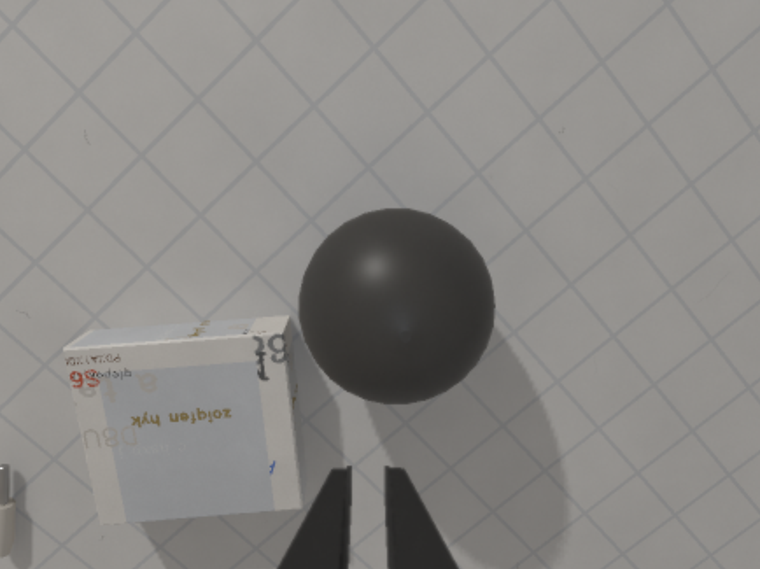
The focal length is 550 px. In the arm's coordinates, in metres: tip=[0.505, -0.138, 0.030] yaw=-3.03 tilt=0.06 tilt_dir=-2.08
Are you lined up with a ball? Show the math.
Ball: at (396, 307)
Where the gripper would land: (360, 349)
Offset right in the picture ≈ 0.010 m
Offset up in the picture ≈ 0.013 m
Picture right, in the arm's axes = (cos(yaw), sin(yaw)) = (cos(-3.03), sin(-3.03)) = (-0.994, -0.111)
Picture up, in the arm's axes = (-sin(yaw), cos(yaw)) = (0.111, -0.994)
Move = offset right × picture right + offset up × picture up = 0.010 × (-0.994, -0.111) + 0.013 × (0.111, -0.994) = (-0.008, -0.014) m
Target = tip + move = (0.505, -0.138) + (-0.008, -0.014) = (0.497, -0.152) m
Distance to move = √((-0.008)² + (-0.014)²) = 0.016 m
Lined up (within 0.02 m)? 0.016 < 0.02, so yes
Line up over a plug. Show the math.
Plug: at (2, 515)
Where the gripper would land: (360, 349)
Offset right in the picture ≈ -0.150 m
Offset up in the picture ≈ -0.091 m
Picture right, in the arm's axes = (cos(yaw), sin(yaw)) = (cos(-3.03), sin(-3.03)) = (-0.994, -0.111)
Picture up, in the arm's axes = (-sin(yaw), cos(yaw)) = (0.111, -0.994)
Move = offset right × picture right + offset up × picture up = -0.150 × (-0.994, -0.111) + (-0.091) × (0.111, -0.994) = (0.139, 0.107) m
Target = tip + move = (0.505, -0.138) + (0.139, 0.107) = (0.644, -0.031) m
Distance to move = √(0.139² + 0.107²) = 0.175 m
Lined up before the move (within 0.02 m)? 0.175 ≥ 0.02, so no
